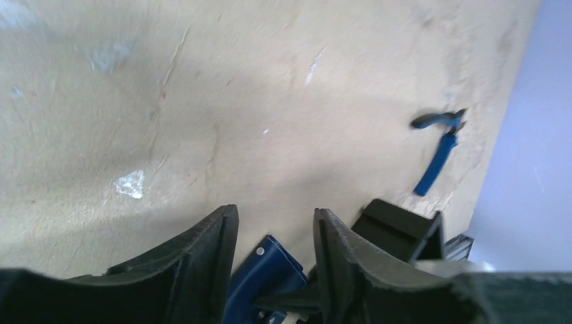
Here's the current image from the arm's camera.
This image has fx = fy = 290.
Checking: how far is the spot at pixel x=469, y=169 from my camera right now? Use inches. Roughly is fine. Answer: ~24 in
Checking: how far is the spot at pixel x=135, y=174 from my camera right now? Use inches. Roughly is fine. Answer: ~7 in
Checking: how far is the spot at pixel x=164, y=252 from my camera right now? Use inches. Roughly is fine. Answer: ~3 in
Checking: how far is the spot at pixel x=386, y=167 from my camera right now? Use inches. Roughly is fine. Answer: ~14 in
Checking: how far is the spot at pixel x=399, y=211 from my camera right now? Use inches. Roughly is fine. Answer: ~13 in
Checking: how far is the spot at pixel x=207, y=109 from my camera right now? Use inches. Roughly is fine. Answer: ~7 in
